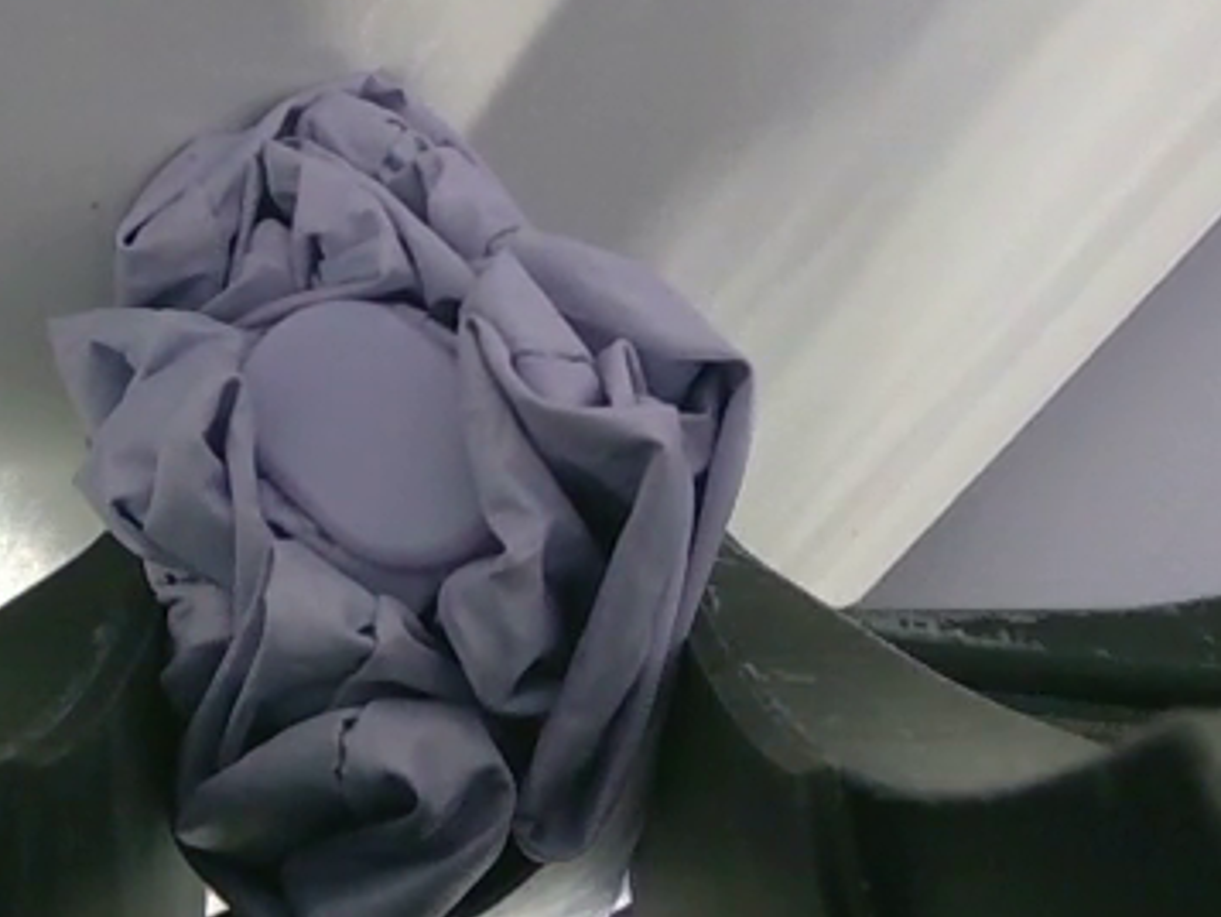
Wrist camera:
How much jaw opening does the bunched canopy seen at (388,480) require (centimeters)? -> ~5.0 cm.
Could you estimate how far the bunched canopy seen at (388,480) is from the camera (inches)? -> ~4.0 in.
